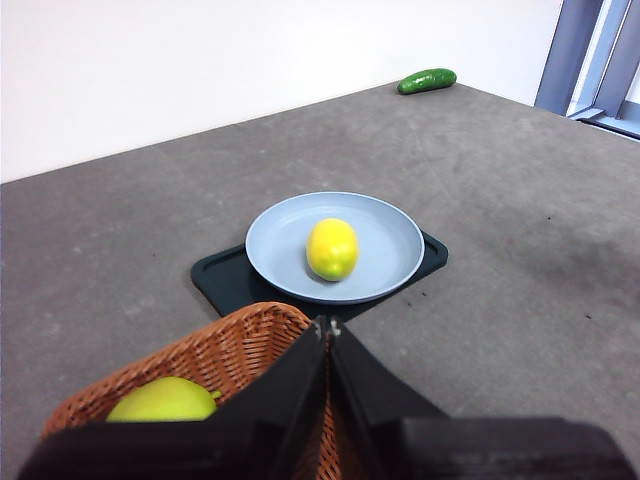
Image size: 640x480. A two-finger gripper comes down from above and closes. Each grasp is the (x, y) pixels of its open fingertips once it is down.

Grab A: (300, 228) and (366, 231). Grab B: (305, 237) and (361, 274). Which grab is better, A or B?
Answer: B

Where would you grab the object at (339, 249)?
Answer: [[296, 254], [367, 257]]

